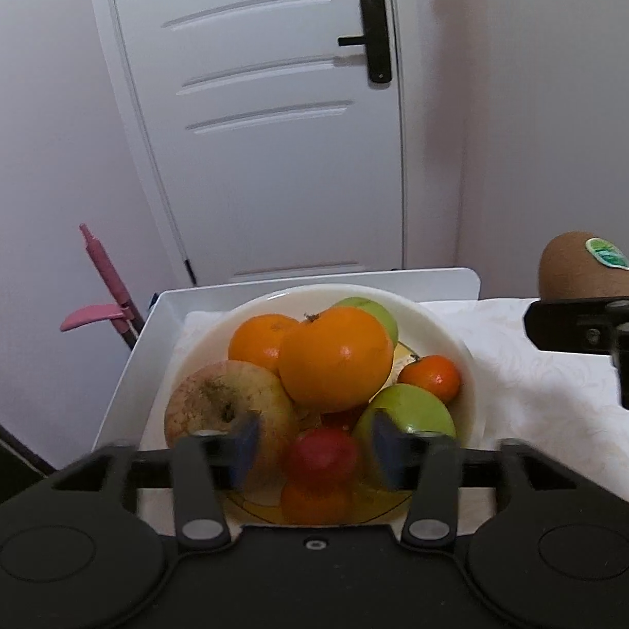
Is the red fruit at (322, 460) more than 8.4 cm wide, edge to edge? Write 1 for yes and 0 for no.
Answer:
0
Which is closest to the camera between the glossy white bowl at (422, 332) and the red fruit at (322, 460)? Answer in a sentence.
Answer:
Comparing the glossy white bowl at (422, 332) with the red fruit at (322, 460), the nearer to the camera is the red fruit.
